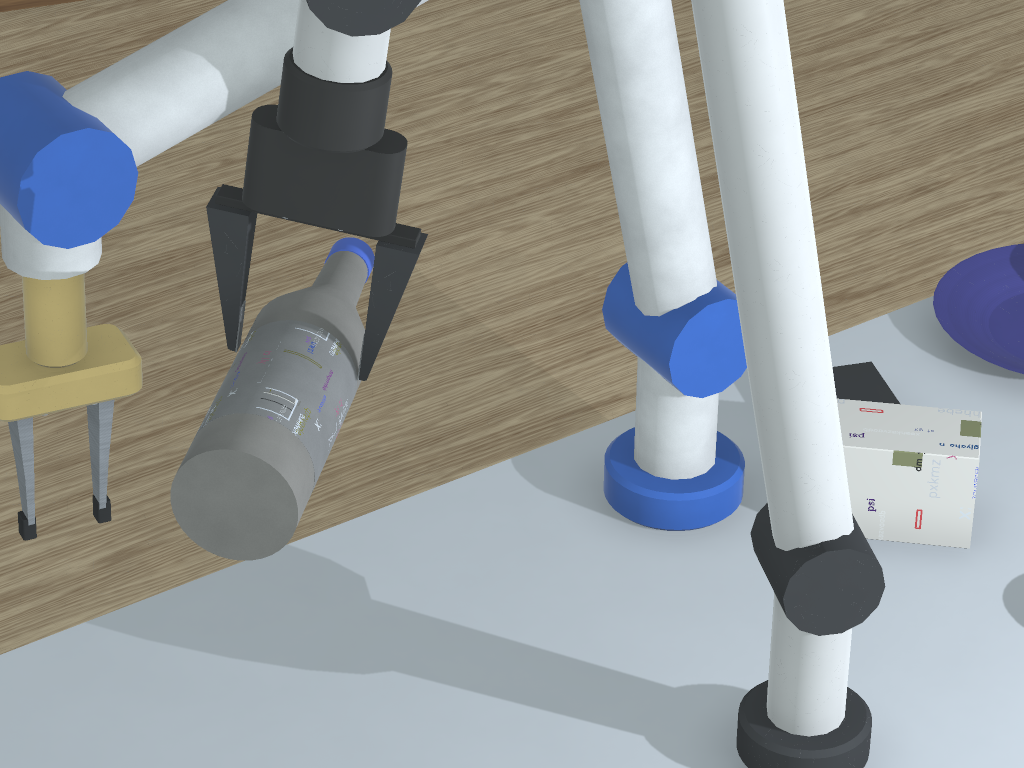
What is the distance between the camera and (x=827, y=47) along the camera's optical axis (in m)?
4.66

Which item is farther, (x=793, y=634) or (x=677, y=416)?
(x=677, y=416)

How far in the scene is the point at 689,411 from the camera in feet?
7.92

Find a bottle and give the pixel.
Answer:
(276, 415)

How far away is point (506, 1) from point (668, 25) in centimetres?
258.0

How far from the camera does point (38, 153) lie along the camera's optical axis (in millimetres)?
1967

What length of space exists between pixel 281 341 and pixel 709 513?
603 millimetres

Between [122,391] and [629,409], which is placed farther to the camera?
[629,409]

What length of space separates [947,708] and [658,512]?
0.952 ft

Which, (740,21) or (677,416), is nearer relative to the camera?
(740,21)

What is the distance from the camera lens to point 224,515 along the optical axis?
184.8 cm

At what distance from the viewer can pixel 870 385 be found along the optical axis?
8.463ft

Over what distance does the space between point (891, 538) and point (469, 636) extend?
34.3cm

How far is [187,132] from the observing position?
2043 millimetres

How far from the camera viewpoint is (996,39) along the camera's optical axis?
15.389 ft

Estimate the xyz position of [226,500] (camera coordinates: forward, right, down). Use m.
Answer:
(1.842, -0.164, 0.067)

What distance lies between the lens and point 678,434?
7.951 ft

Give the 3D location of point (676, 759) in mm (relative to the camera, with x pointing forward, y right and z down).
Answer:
(2219, 114, 260)
